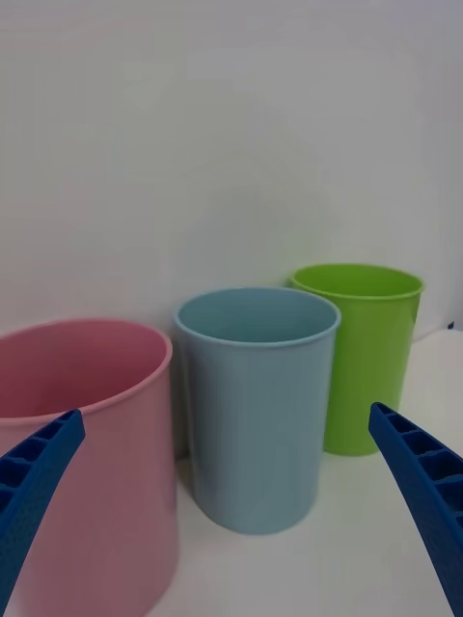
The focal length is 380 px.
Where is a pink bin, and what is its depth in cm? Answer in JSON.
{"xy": [87, 453], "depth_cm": 24.5}
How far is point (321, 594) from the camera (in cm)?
33.3
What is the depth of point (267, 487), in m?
0.373
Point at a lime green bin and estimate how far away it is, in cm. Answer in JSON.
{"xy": [362, 352], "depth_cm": 44.3}
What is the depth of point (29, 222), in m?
0.327
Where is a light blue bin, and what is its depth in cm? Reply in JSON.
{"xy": [255, 405], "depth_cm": 33.6}
